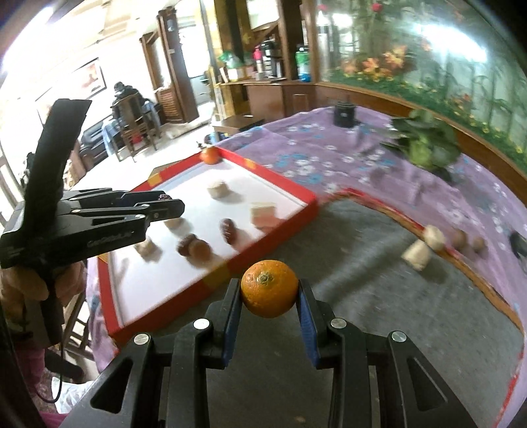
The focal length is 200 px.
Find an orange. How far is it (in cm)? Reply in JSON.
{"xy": [268, 288], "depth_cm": 10.3}
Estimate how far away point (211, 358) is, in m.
0.062
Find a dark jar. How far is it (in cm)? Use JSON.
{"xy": [344, 113], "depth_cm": 41.2}
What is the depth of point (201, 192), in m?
0.298
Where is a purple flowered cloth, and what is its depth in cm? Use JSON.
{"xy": [313, 148], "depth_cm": 36.8}
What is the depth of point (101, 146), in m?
2.729
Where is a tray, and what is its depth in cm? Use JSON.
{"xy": [263, 177], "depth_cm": 29.1}
